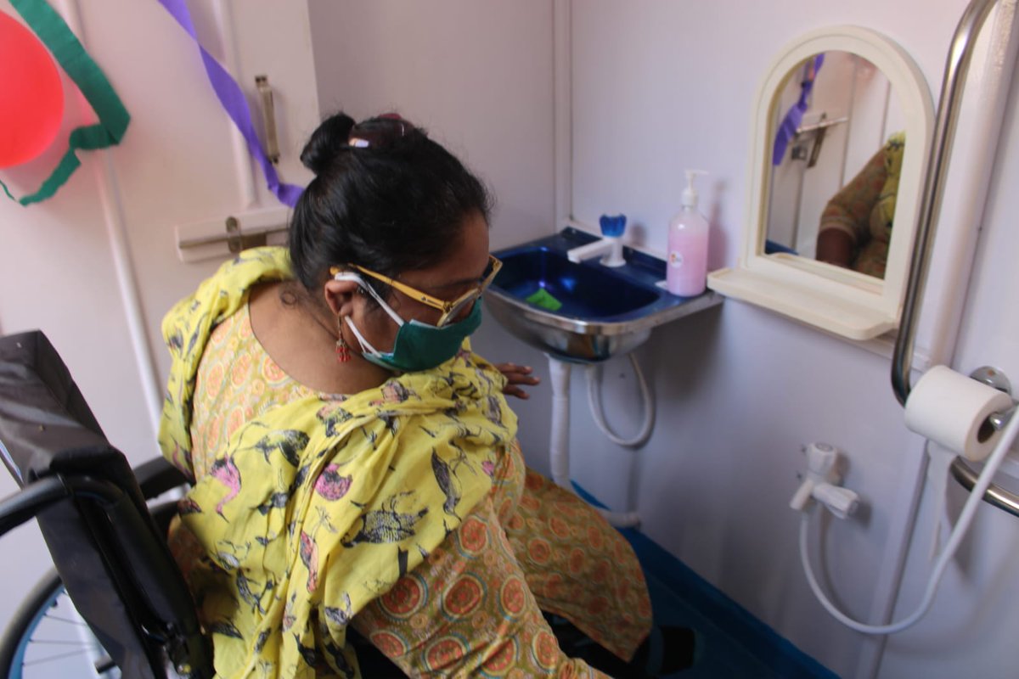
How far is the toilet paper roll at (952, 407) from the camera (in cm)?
105.4
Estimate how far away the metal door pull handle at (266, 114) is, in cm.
138.2
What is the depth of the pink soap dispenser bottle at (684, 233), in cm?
152.1
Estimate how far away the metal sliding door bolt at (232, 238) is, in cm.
143.0
